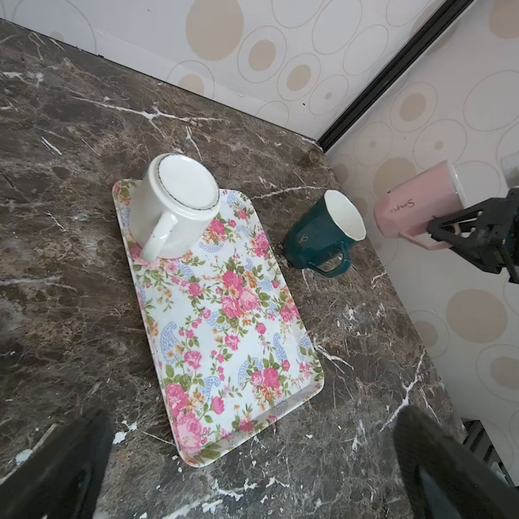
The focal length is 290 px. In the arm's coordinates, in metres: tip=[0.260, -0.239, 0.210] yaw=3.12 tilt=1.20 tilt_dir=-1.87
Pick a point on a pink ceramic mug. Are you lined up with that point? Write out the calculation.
Pink ceramic mug: pixel (419, 202)
Going straight down, the gripper lands at: (101, 468)
Offset right in the image ≈ 0.278 m
Offset up in the image ≈ 0.269 m
Image right, in the arm's axes = (cos(yaw), sin(yaw)) = (cos(3.12), sin(3.12)) = (-1.000, 0.022)
Image up, in the arm's axes = (-sin(yaw), cos(yaw)) = (-0.022, -1.000)
Move = offset right * image right + offset up * image up = 0.278 * (-1.000, 0.022) + 0.269 * (-0.022, -1.000) = (-0.284, -0.263) m
New position = tip + move = (0.260, -0.239) + (-0.284, -0.263) = (-0.024, -0.502) m
Length of the move = sqrt((-0.284)^2 + (-0.263)^2) = 0.387 m
Lined up (within 0.02 m)? 0.387 >= 0.02, so no
